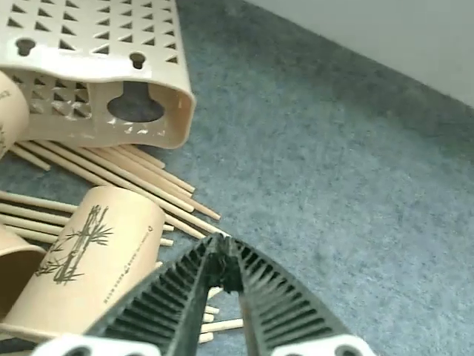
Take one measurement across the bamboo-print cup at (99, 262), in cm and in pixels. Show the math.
Actual span ≈ 8.5 cm
Edge pixels: (50, 337), (144, 197)
Apparent span = √((144 − 50)² + (337 − 197)²) = 169 px
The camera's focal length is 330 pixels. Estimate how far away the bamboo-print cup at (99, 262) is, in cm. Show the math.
Distance = focal length × actual span ÷ apparent span = 330 × 8.5 ÷ 169 = 16.6 cm
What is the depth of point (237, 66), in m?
0.365
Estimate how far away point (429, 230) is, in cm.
34.9
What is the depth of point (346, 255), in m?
0.305
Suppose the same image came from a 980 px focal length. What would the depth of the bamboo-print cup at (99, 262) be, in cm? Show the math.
Distance = focal length × actual span ÷ apparent span = 980 × 8.5 ÷ 169 = 49.3 cm
